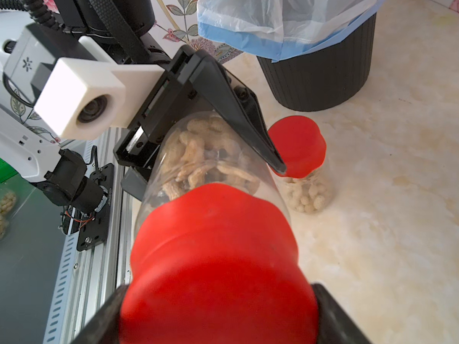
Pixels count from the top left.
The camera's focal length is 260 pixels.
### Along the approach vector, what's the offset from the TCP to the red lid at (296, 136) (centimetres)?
roughly 21.7 cm

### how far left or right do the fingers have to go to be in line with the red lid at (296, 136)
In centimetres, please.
8.9 cm to the right

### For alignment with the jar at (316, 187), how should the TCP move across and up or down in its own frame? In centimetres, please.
13.1 cm to the right; 10.0 cm down

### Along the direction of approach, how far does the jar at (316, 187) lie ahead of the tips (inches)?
roughly 9.2 in

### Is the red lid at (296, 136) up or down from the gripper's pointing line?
down

